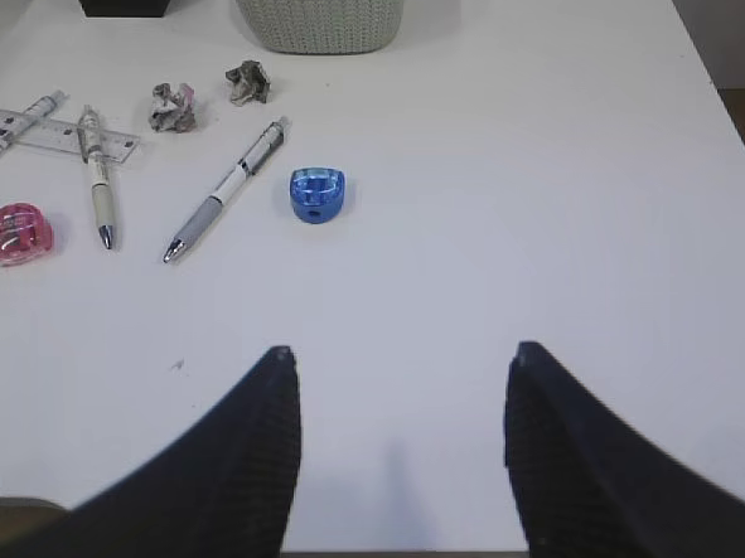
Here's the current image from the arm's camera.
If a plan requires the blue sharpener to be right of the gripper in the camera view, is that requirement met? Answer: No
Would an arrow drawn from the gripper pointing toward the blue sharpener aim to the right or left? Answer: Left
